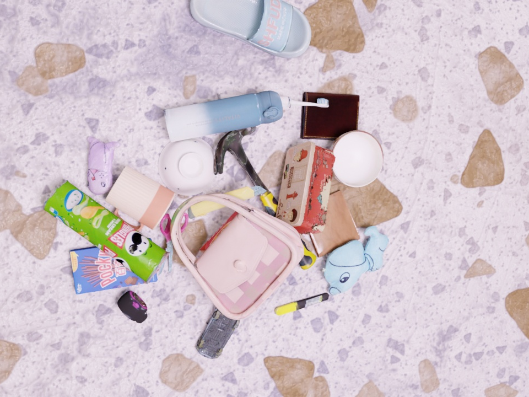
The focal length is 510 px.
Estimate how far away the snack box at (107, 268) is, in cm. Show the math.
Edge pixels: (75, 293), (145, 281)
True size across the view ≈ 13.6 cm
Apparent size = √((145 - 75)² + (293 - 281)²) = 71 px
Depth = focal length × true size / apparent size = 510 × 13.6 / 71 = 97.7 cm
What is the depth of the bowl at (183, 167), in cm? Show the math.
Edge pixels: (186, 139), (186, 195)
True size across the view ≈ 10.8 cm
Apparent size = 195 - 139 = 56 px
Depth = focal length × true size / apparent size = 510 × 10.8 / 56 = 98.4 cm
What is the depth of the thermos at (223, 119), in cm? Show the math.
Edge pixels: (166, 126), (282, 104)
True size across the view ≈ 22.4 cm
Apparent size = √((282 - 166)² + (126 - 104)²) = 118 px
Depth = focal length × true size / apparent size = 510 × 22.4 / 118 = 96.8 cm
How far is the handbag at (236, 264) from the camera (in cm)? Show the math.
Edge pixels: (187, 199), (276, 288)
True size across the view ≈ 23.2 cm
Apparent size = √((276 - 187)² + (288 - 199)²) = 126 px
Depth = focal length × true size / apparent size = 510 × 23.2 / 126 = 93.9 cm
